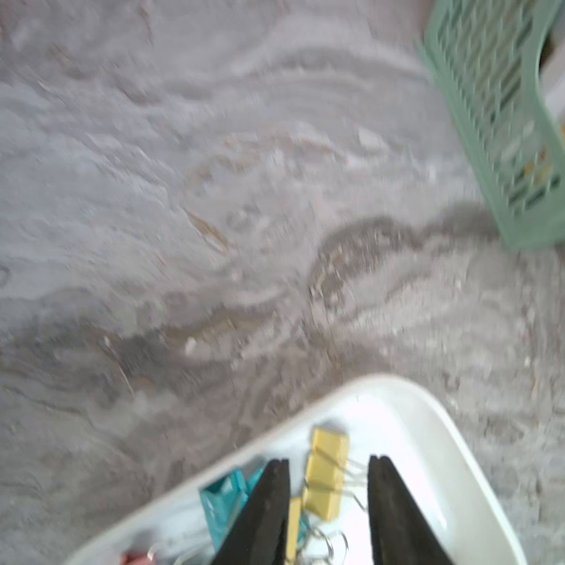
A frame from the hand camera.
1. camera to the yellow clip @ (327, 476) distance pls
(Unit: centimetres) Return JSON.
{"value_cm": 22.3}
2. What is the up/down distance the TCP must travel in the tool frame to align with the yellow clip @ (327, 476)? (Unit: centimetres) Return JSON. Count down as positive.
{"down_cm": 12.3}
